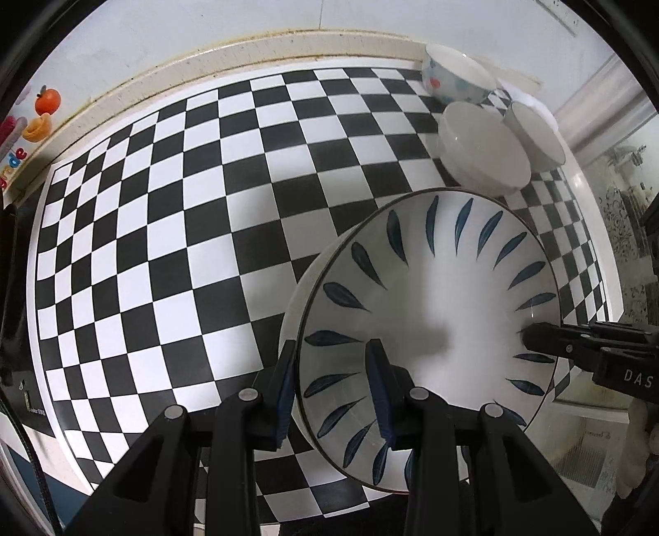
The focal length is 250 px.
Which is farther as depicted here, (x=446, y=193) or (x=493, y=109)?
(x=493, y=109)

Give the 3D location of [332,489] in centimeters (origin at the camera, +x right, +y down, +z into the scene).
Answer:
(0.2, 18.9, 16.5)

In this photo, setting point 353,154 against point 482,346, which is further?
point 353,154

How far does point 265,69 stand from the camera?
0.789ft

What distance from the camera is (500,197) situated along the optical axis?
23.3 cm

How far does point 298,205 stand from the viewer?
0.682ft

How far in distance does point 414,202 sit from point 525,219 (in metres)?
0.22

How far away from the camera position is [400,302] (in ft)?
0.50

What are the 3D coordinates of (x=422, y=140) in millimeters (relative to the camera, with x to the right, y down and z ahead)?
(103, -151, 235)

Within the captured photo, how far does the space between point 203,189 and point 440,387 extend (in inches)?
10.05

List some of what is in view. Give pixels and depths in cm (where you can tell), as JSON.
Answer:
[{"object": "black-and-white checkered mat", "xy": [164, 230], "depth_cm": 19.2}, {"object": "beige wall ledge", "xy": [231, 45]}]

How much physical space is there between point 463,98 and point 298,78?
211mm

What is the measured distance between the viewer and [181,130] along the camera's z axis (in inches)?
8.33

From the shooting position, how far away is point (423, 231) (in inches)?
5.65

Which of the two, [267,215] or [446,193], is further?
[267,215]

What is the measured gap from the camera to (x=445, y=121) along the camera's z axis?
0.654ft

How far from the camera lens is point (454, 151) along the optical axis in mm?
199

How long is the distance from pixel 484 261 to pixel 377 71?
0.972 ft
